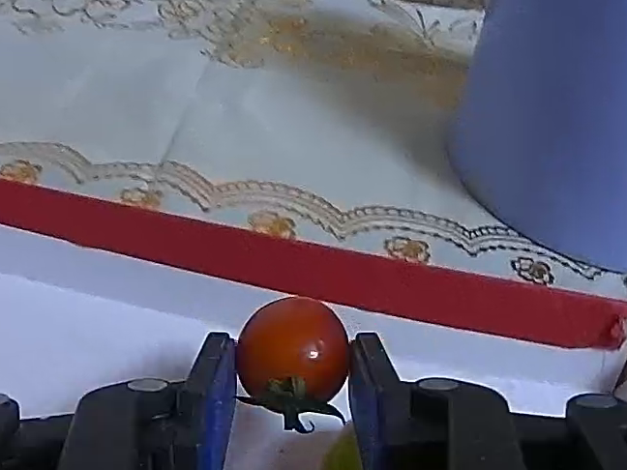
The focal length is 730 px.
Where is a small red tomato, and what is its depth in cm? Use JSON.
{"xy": [296, 338], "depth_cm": 13.2}
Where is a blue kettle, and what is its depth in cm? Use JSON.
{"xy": [618, 130], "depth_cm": 25.5}
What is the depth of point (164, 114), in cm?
33.4
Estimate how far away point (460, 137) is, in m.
0.329
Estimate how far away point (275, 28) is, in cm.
43.6
